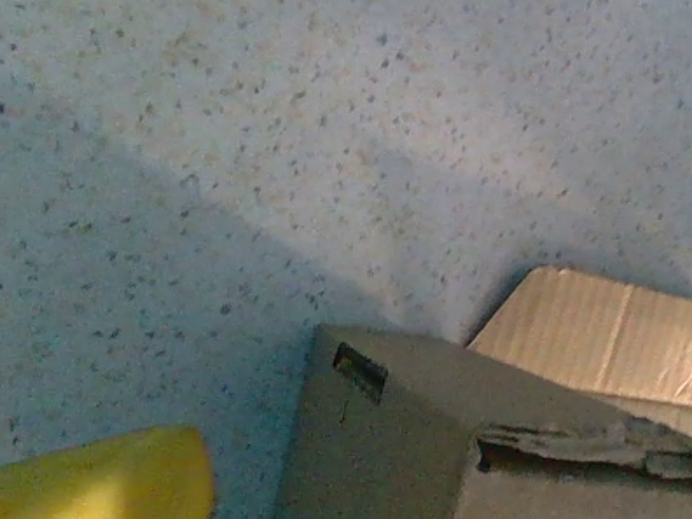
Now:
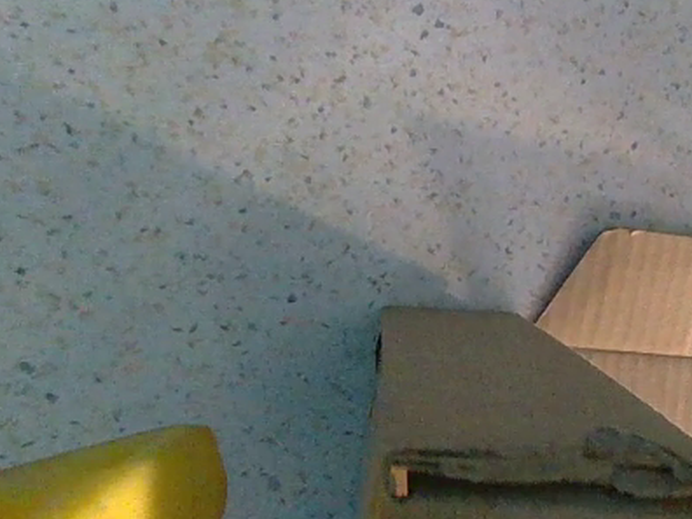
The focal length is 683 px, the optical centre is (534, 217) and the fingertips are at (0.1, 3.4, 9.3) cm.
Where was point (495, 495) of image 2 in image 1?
[556, 470]
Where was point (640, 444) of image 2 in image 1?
[665, 432]
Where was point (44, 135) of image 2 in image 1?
out of view
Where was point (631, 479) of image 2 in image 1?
[660, 461]
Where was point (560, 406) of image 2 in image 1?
[584, 402]
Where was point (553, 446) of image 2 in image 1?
[604, 429]
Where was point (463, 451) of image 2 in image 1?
[537, 429]
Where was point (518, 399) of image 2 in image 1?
[547, 394]
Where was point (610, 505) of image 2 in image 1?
[643, 484]
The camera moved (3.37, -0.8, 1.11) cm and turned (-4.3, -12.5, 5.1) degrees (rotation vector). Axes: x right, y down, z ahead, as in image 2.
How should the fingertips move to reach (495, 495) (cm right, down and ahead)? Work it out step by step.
Same point in image 1: (556, 470)
Lens distortion: small
Corrected for the turn = (556, 470) rotated by (4.3, 12.5, -5.1) degrees = (727, 411)
Parallax in x = 727 − 495 = 232 px
Pixels from centre = 727 − 534 = 193 px
Depth = (focal length × move right − pixels from centre × move ahead) ÷ parallax = (683 × 3.37 − 193 × 1.11) ÷ 232 = (2301.71 − 214.23) ÷ 232 = 2087.48 ÷ 232 = 9.0 cm
Right of the camera = (x − centre x) × depth ÷ focal length = (495 − 534) × 9.0 ÷ 683 = -0.5 cm
Down from the camera = (y − centre y) × depth ÷ focal length = (495 − 217) × 9.0 ÷ 683 = 3.7 cm
From the fingertips = (right, down, depth) − fingertips = (-0.5, 3.7, 9.0) − (0.1, 3.4, 9.3) = (-0.6, 0.3, -0.3) cm
Between the fingers? yes
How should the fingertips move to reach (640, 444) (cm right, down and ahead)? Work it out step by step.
Same point in image 1: (665, 432)
Lens distortion: small
Corrected for the turn = (665, 432) rotated by (4.3, 12.5, -5.1) degrees = (842, 370)
Parallax in x = 842 − 640 = 202 px
Pixels from centre = 842 − 534 = 308 px
Depth = (focal length × move right − pixels from centre × move ahead) ÷ parallax = (683 × 3.37 − 308 × 1.11) ÷ 202 = (2301.71 − 341.88) ÷ 202 = 1959.83 ÷ 202 = 9.7 cm
Right of the camera = (x − centre x) × depth ÷ focal length = (640 − 534) × 9.7 ÷ 683 = 1.5 cm
Down from the camera = (y − centre y) × depth ÷ focal length = (444 − 217) × 9.7 ÷ 683 = 3.2 cm
From the fingertips = (right, down, depth) − fingertips = (1.5, 3.2, 9.7) − (0.1, 3.4, 9.3) = (1.4, -0.2, 0.4) cm
Between the fingers? yes
